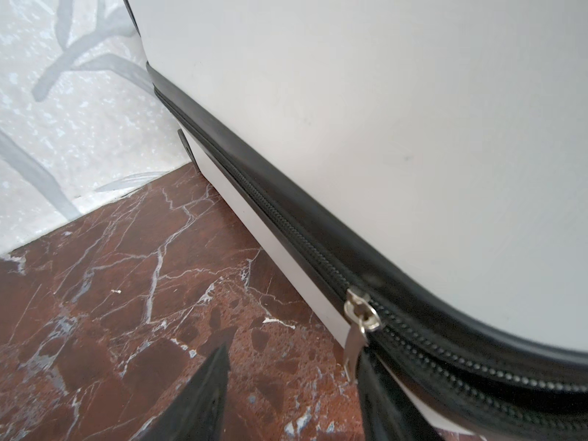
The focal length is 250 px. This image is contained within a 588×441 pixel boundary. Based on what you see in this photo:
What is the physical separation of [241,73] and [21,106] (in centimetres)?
35.0

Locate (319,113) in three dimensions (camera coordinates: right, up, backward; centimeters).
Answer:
(0.8, 3.0, -7.5)

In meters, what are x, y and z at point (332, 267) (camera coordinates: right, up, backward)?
(0.014, -0.016, -0.091)

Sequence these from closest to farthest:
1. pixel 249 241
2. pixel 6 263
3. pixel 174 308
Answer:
pixel 174 308 < pixel 249 241 < pixel 6 263

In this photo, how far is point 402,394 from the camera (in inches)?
2.69

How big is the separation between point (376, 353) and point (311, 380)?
0.10m

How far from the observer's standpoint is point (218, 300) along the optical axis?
0.721ft

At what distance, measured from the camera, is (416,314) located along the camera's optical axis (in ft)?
0.23

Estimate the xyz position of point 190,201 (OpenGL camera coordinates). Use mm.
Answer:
(-132, 22, -317)

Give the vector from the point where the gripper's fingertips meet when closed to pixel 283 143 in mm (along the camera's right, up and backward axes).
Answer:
(-3, 79, -2)

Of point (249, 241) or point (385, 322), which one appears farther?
point (249, 241)

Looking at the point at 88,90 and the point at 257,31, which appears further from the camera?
the point at 88,90

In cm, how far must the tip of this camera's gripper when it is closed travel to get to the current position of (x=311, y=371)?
9.3

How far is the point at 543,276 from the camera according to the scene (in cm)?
4.7

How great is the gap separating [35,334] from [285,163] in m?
0.29

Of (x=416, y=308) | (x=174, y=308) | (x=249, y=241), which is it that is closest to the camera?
(x=416, y=308)

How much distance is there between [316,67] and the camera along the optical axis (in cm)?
6.9

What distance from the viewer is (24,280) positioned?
0.27 metres

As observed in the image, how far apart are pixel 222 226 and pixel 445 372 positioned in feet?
0.81

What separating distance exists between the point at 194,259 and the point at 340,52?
0.776ft

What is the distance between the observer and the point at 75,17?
276 millimetres

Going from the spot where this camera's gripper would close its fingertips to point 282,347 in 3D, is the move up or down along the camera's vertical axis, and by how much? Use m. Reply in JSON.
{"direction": "down", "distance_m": 0.038}

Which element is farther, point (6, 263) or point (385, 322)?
point (6, 263)

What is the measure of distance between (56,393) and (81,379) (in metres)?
0.02

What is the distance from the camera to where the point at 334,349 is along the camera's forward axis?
18.0 cm

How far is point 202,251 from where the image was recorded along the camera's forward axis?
26.0cm

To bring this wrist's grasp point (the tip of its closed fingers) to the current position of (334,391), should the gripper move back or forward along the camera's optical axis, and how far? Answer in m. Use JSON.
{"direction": "forward", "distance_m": 0.069}
